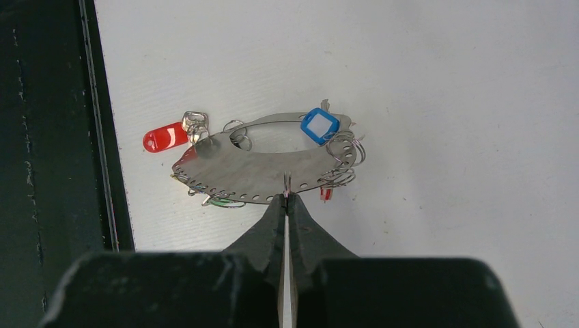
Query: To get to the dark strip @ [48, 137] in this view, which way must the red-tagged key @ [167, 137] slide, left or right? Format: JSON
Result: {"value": "left"}
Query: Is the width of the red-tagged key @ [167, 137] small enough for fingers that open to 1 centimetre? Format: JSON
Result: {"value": false}
